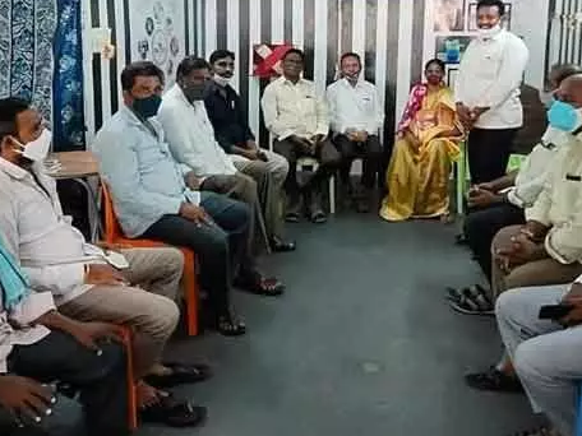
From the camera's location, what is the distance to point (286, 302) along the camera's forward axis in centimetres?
423

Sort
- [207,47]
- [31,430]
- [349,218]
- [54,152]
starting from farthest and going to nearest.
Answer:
[207,47] > [349,218] > [54,152] > [31,430]

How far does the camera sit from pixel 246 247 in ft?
14.5

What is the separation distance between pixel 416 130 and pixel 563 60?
1.54 meters

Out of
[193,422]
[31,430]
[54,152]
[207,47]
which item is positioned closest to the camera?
[31,430]

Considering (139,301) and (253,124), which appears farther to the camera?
(253,124)

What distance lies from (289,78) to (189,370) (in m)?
3.34

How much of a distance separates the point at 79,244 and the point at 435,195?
3.72m

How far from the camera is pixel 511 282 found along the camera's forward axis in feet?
10.6

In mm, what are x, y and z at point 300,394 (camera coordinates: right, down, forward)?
(40, 715, 3189)

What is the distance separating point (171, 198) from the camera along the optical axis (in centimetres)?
388

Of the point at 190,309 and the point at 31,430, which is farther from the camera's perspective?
the point at 190,309

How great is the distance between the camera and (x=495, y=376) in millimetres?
3229

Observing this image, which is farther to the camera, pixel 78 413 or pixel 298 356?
pixel 298 356

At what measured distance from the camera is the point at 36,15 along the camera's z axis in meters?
4.58

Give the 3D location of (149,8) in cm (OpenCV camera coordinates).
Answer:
(-113, -168, 609)

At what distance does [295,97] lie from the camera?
615 centimetres

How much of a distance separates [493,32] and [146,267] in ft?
10.8

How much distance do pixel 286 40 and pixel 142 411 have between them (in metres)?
4.79

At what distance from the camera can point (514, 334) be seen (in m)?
2.90

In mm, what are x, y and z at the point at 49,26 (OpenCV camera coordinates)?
(-1496, -1190, 4721)

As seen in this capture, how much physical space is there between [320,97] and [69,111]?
7.76 ft

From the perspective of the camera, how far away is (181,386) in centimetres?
328
